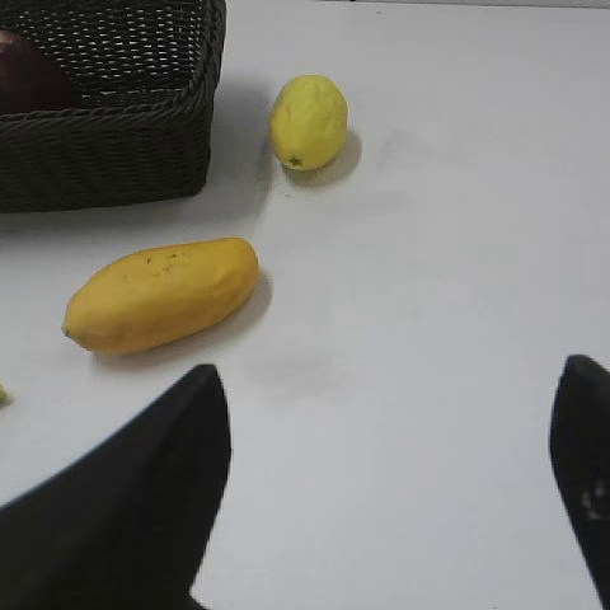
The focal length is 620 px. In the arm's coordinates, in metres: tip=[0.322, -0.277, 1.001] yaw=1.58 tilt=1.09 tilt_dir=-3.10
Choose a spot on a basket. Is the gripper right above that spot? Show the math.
Basket: pixel (117, 140)
Spot straight below the gripper: below the picture
Offset right in the picture ≈ -0.186 m
Offset up in the picture ≈ 0.280 m
Picture right, in the arm's axes = (cos(yaw), sin(yaw)) = (cos(1.58), sin(1.58)) = (-0.009, 1.000)
Picture up, in the arm's axes = (-sin(yaw), cos(yaw)) = (-1.000, -0.009)
Move = offset right · picture right + offset up · picture up = -0.186 · (-0.009, 1.000) + 0.280 · (-1.000, -0.009) = (-0.278, -0.189) m
Goal = tip + move = (0.322, -0.277) + (-0.278, -0.189) = (0.044, -0.466) m
Length of the move = √((-0.278)² + (-0.189)²) = 0.336 m
Lined up (within 0.02 m)? 0.336 ≥ 0.02, so no
